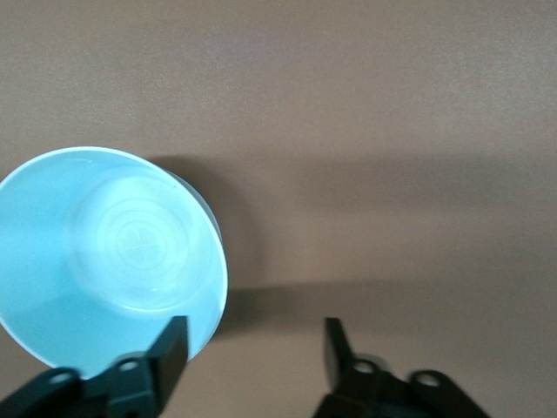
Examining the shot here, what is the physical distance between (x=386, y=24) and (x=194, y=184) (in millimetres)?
132

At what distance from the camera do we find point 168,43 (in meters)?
0.17

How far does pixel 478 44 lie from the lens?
171 mm

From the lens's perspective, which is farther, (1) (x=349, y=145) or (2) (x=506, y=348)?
(2) (x=506, y=348)

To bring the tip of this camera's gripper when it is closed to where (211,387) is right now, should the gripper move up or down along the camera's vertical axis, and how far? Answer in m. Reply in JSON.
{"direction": "down", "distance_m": 0.058}

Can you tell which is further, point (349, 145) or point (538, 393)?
point (538, 393)

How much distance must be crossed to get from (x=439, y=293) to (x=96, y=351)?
0.657ft

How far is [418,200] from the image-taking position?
19.0cm

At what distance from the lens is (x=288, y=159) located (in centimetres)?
18.7

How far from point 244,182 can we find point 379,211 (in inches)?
3.10

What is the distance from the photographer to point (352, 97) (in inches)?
7.03

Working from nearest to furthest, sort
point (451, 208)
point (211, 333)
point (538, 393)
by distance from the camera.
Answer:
point (211, 333) < point (451, 208) < point (538, 393)

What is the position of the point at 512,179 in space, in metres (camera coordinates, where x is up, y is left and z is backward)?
(0.017, -0.129, -0.186)

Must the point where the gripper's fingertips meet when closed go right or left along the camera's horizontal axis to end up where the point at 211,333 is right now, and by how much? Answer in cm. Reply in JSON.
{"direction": "left", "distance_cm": 2.3}

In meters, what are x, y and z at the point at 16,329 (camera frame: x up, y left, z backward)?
(-0.059, 0.131, -0.166)

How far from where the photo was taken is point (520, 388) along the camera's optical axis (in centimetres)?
21.6

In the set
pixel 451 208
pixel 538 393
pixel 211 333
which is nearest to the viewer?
pixel 211 333

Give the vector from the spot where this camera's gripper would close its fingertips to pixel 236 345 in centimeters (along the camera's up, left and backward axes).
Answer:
(-2.6, 1.8, -5.1)

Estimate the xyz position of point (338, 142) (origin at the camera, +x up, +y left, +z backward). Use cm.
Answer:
(3.7, -3.1, -18.4)

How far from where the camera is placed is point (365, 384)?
10.3 centimetres

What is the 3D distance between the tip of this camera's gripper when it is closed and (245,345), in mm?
58

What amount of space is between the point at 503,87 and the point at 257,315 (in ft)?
0.62

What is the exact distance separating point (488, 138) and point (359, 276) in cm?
10.5

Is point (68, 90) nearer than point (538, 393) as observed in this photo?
Yes

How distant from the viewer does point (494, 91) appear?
17.6 cm

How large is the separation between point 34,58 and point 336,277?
206 millimetres

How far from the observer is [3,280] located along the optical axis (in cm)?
16.6
